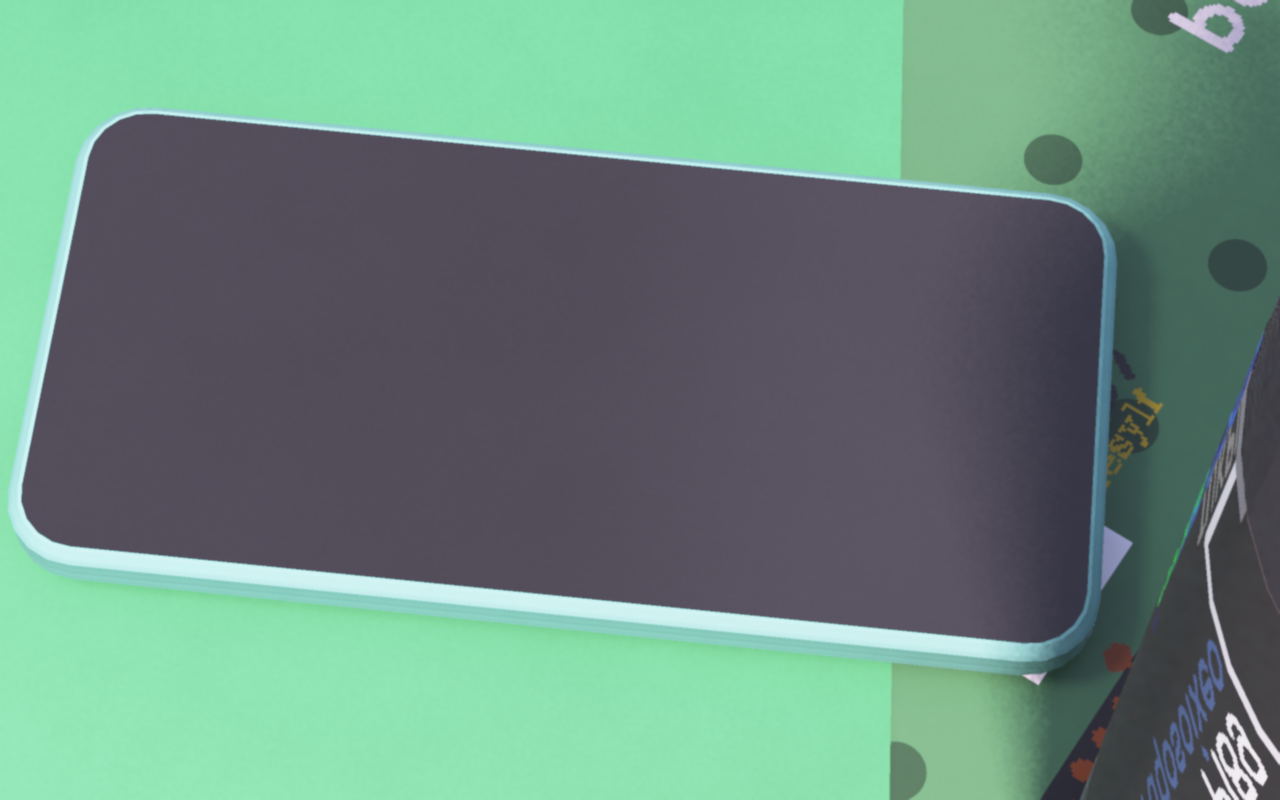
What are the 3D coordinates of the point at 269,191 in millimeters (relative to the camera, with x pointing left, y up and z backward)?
(52, 29, -474)

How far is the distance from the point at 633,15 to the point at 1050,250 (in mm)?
73

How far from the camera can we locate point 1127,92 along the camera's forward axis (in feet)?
1.615

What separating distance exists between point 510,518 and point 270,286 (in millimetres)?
49

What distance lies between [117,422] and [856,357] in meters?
0.102

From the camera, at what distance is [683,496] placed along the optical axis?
45.4 centimetres

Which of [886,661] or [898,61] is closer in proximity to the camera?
[886,661]

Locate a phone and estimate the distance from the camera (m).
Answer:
(575, 391), 0.460 m

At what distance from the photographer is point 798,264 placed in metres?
0.469

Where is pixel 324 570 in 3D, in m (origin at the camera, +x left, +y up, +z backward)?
(0.042, -0.023, -0.449)

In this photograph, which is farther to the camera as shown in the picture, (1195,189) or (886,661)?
(1195,189)

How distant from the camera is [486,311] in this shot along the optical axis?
46.6 cm

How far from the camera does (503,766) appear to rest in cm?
44.6

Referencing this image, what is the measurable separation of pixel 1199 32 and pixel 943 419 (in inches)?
3.14

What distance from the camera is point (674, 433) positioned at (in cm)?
45.8

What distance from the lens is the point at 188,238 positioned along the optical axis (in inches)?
18.51

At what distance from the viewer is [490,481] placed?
1.491ft
